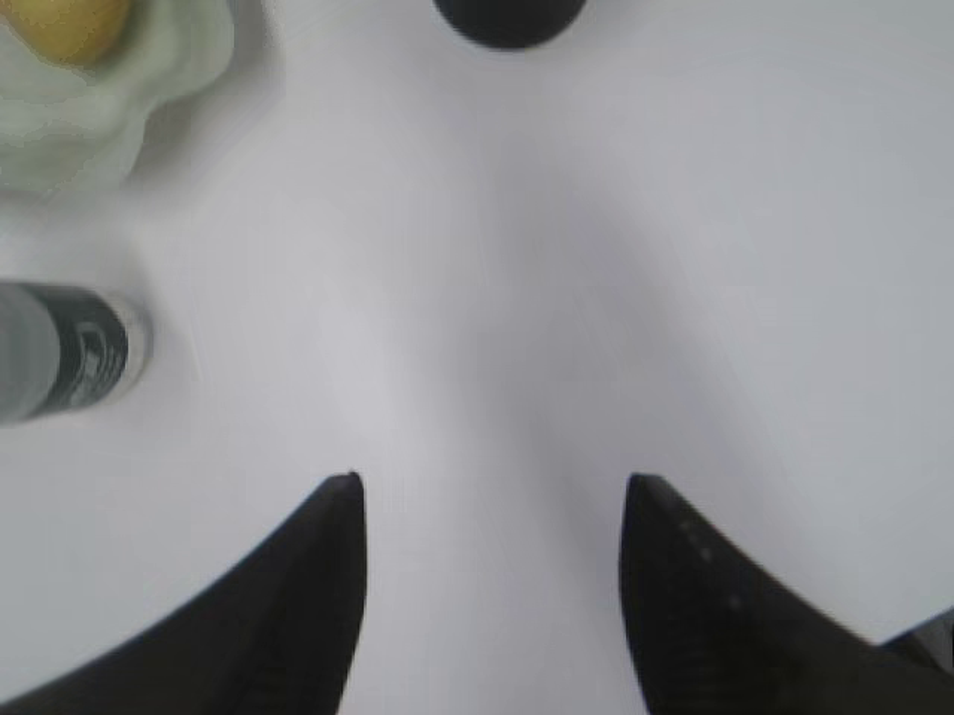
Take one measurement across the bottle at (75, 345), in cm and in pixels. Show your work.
Physical size ≈ 4.8 cm
Opposite edges: (75, 288), (75, 408)
Size in the image = 408 - 288 = 120 px
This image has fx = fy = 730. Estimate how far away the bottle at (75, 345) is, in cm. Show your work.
Distance from the camera = focal length × physical size / size in the image = 730 × 4.8 / 120 = 29.2 cm
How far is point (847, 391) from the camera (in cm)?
35.0
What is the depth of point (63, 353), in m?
0.269
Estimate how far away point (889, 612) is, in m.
0.354
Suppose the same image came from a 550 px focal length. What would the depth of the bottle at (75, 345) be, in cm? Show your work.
Distance from the camera = focal length × physical size / size in the image = 550 × 4.8 / 120 = 22.0 cm
